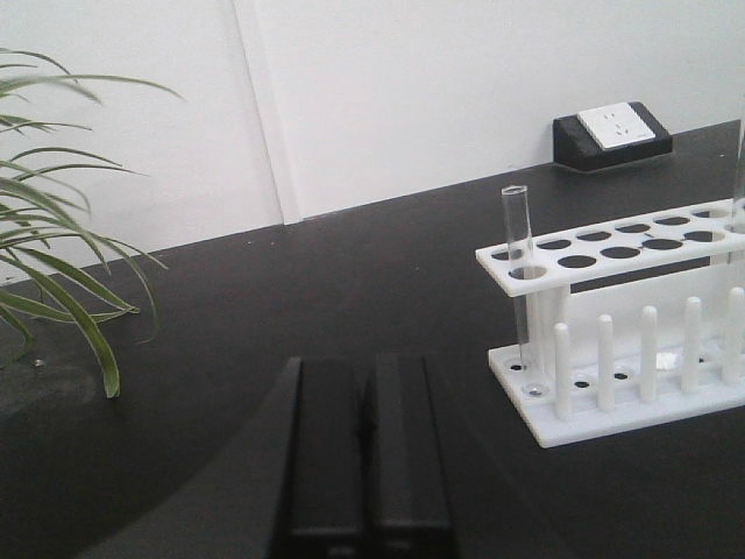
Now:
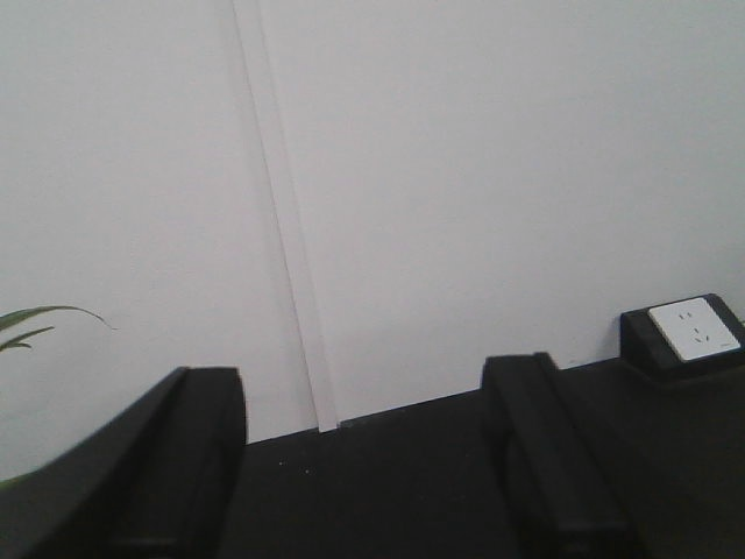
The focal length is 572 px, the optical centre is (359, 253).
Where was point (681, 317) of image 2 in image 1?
[605, 117]
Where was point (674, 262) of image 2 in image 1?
[601, 70]
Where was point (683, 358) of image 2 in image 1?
[604, 147]
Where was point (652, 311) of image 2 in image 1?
[580, 114]
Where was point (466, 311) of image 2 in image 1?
[413, 115]
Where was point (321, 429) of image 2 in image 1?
[285, 223]
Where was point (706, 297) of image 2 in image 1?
[629, 103]
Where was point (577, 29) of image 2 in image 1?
out of view
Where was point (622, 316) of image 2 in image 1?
[554, 121]
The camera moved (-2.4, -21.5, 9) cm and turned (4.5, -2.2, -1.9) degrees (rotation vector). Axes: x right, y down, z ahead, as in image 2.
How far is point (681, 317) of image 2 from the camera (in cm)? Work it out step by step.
Match in image 1: (605, 117)
Lens distortion: small
With the camera's turn undone = (605, 117) rotated by (-4.5, 2.2, 1.9) degrees = (631, 170)
Shift in y = 170 - 317 = -147 px
Pixels from centre = 170 - 253 = -83 px
Depth = (focal length · move down - pixels from centre · move ahead) / shift = (572 · (-21.5) - (-83) · 9) / (-147) = (-12298 - (-747)) / (-147) = -11551 / (-147) = 78.6 cm
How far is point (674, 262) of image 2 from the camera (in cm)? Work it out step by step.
Match in image 1: (601, 70)
Lens distortion: small
With the camera's turn undone = (601, 70) rotated by (-4.5, 2.2, 1.9) degrees = (627, 124)
Shift in y = 124 - 262 = -138 px
Pixels from centre = 124 - 253 = -129 px
Depth = (focal length · move down - pixels from centre · move ahead) / shift = (572 · (-21.5) - (-129) · 9) / (-138) = (-12298 - (-1161)) / (-138) = -11137 / (-138) = 80.7 cm
